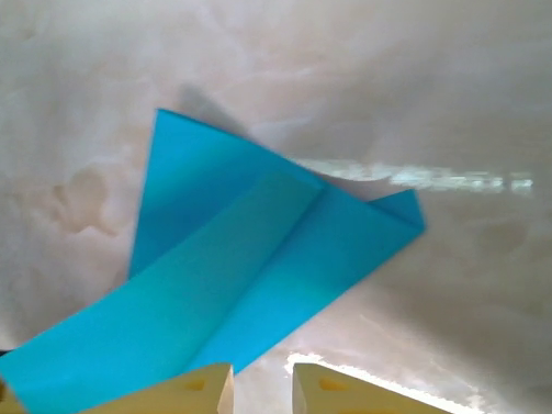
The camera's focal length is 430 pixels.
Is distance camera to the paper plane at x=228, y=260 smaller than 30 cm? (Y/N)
Y
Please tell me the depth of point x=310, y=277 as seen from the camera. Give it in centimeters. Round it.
12 cm.
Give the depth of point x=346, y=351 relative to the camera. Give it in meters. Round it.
The depth is 0.12 m.
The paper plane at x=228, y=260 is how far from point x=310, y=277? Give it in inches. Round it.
1 in or so.
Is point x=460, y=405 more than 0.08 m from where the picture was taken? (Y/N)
Y
